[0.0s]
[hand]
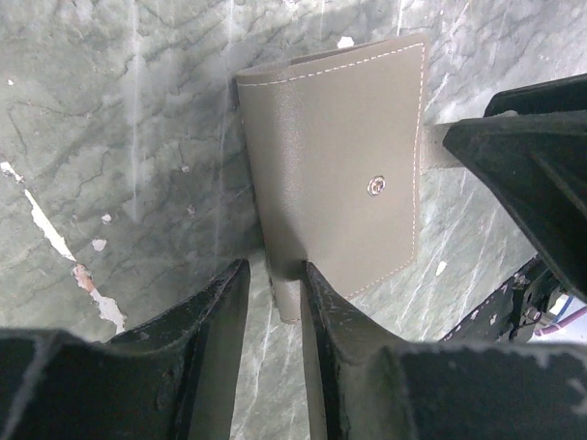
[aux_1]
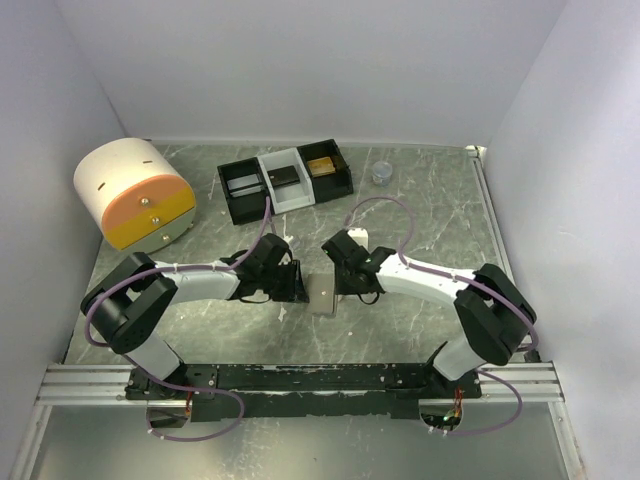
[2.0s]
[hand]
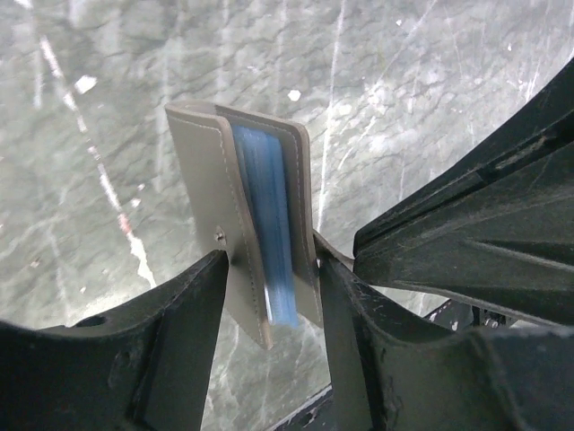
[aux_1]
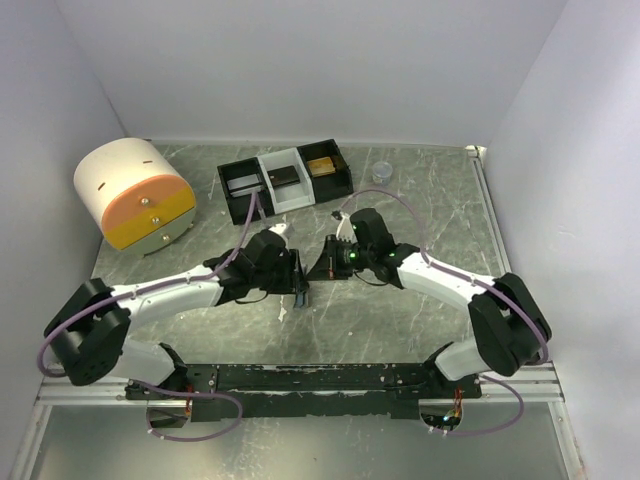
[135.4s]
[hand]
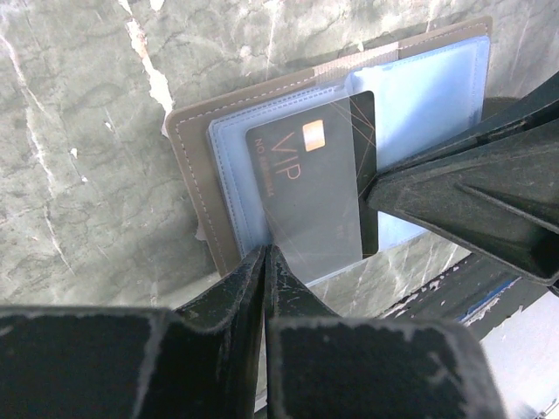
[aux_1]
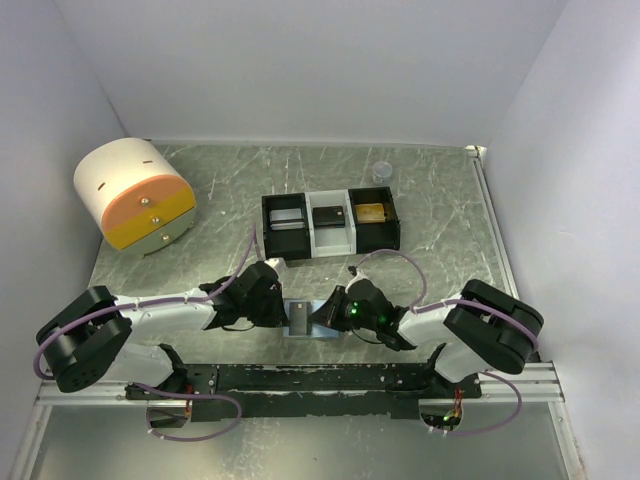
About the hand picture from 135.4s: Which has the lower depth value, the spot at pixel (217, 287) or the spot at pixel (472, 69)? the spot at pixel (217, 287)
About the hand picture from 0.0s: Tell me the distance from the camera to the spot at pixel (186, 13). 4.2in
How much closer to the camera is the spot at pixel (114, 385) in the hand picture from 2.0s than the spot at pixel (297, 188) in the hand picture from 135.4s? 3.0in
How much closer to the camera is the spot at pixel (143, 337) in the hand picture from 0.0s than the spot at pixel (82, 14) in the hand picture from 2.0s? 3.1in
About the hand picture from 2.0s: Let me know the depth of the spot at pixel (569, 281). 4.1in
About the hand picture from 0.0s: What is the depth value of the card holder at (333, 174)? 5.4in
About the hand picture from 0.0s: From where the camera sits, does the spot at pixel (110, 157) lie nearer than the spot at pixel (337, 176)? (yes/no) yes
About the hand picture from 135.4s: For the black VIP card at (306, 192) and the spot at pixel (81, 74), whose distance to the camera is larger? the black VIP card at (306, 192)
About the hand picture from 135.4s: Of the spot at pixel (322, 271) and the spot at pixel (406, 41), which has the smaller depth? the spot at pixel (406, 41)
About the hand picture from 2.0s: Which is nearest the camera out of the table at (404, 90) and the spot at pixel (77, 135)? the spot at pixel (77, 135)
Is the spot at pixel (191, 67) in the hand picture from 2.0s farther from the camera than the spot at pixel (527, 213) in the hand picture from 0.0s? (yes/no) yes
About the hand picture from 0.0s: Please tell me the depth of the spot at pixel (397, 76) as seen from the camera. 5.3in
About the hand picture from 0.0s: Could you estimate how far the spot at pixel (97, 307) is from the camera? 4.9in
